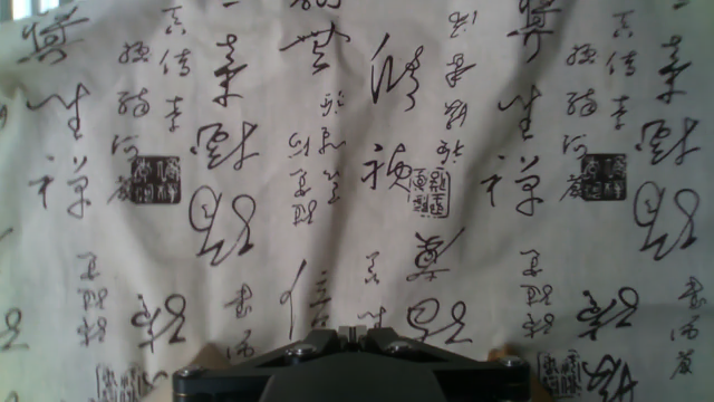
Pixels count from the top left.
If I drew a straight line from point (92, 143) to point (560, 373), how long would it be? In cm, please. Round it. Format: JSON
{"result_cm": 35}
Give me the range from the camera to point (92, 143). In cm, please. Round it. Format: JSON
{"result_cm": 33}
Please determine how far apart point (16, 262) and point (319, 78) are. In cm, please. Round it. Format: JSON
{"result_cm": 23}
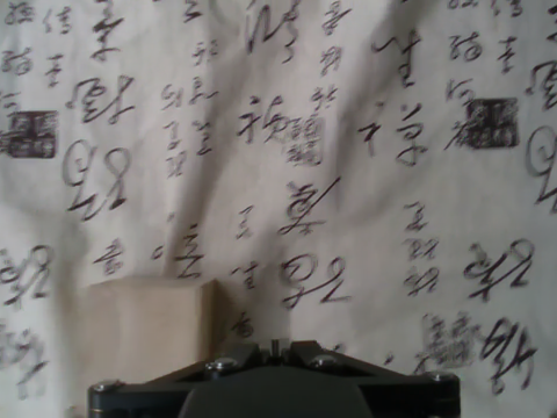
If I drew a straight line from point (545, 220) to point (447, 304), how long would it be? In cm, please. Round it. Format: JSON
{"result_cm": 8}
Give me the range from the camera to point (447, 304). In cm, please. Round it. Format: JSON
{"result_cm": 33}
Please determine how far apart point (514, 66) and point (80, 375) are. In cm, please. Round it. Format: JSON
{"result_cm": 34}
